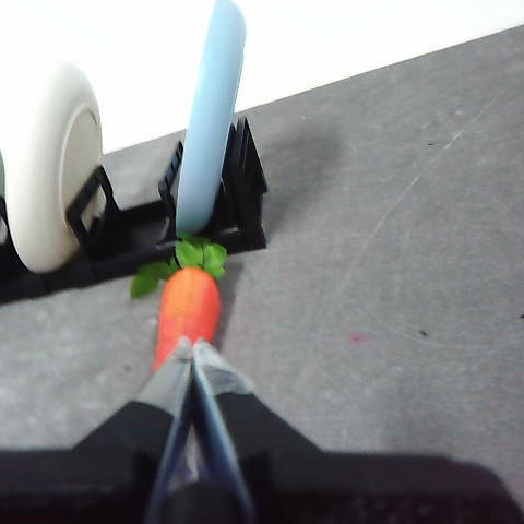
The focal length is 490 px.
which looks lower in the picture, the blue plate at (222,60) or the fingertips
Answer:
The fingertips
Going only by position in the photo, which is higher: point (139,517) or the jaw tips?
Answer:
The jaw tips
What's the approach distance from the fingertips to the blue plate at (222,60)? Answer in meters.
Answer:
0.242 m
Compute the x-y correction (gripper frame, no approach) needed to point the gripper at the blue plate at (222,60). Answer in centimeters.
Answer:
Right: 2.0 cm and up: 7.8 cm
